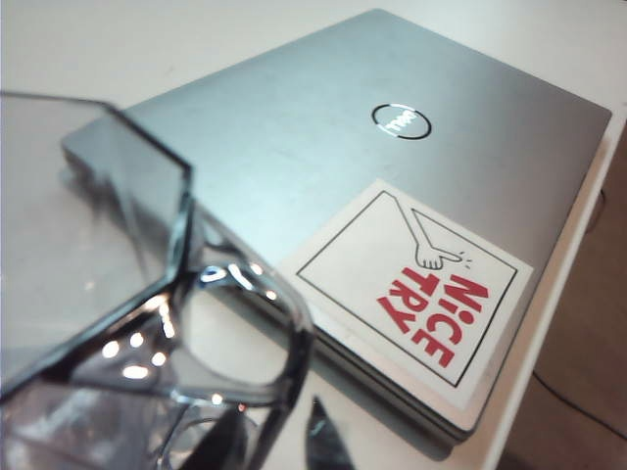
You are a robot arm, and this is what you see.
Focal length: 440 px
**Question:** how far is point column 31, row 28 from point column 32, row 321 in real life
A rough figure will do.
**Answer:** 28 centimetres

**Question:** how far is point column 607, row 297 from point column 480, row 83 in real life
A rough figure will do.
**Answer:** 120 centimetres

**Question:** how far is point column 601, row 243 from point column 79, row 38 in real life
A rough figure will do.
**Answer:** 156 centimetres

